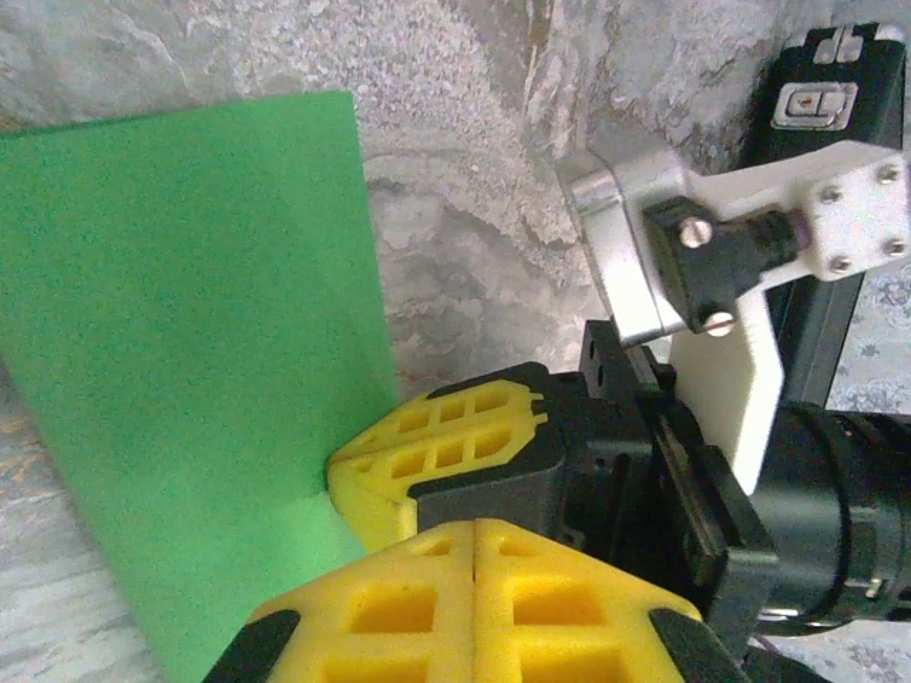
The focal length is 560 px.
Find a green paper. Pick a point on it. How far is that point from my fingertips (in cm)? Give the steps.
Where the fingertips would meet: pixel (470, 552), depth ≈ 9.3 cm
Green paper: pixel (194, 337), depth ≈ 12.6 cm
Forward = object depth - fingertip depth = 12.6 - 9.3 = 3.3 cm
Right of the fingertips ≈ -6.2 cm
Down from the fingertips ≈ -3.6 cm
Straight-line distance = √(forward² + right² + down²) = √(3.3² + (-6.2)² + (-3.6)²) = 7.9 cm
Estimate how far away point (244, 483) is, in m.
0.145
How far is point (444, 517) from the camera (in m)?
0.134
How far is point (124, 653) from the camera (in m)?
0.132
